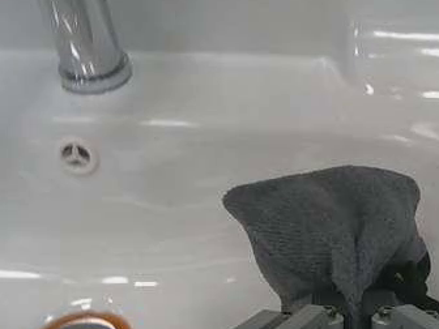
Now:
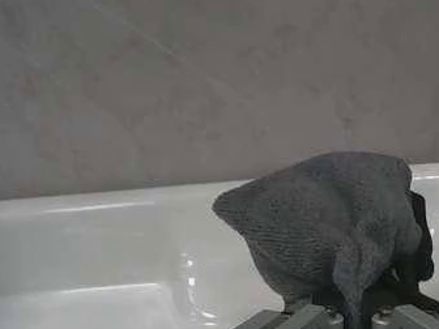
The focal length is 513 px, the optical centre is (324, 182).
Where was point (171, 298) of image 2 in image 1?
[337, 74]
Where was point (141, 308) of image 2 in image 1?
[310, 76]
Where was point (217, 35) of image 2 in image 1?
out of view
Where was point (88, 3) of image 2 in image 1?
out of view
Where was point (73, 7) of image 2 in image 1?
out of view
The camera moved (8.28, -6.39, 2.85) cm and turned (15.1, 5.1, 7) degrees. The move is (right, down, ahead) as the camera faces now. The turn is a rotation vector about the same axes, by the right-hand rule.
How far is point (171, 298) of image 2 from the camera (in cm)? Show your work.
Same point in image 1: (337, 74)
Lens distortion: small
Corrected for the turn = (337, 74) rotated by (-15.1, -5.1, -7) degrees = (286, 212)
Parallax in x = 286 - 171 = 115 px
Pixels from centre = 286 - 324 = -38 px
Depth = (focal length × move right - pixels from centre × move ahead) / parallax = (513 × 8.28 - (-38) × 2.85) / 115 = (4247.64 - (-108.3)) / 115 = 4355.94 / 115 = 37.9 cm
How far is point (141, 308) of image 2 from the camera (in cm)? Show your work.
Same point in image 1: (310, 76)
Lens distortion: small
Corrected for the turn = (310, 76) rotated by (-15.1, -5.1, -7) degrees = (260, 217)
Parallax in x = 260 - 141 = 119 px
Pixels from centre = 260 - 324 = -64 px
Depth = (focal length × move right - pixels from centre × move ahead) / parallax = (513 × 8.28 - (-64) × 2.85) / 119 = (4247.64 - (-182.4)) / 119 = 4430.04 / 119 = 37.2 cm
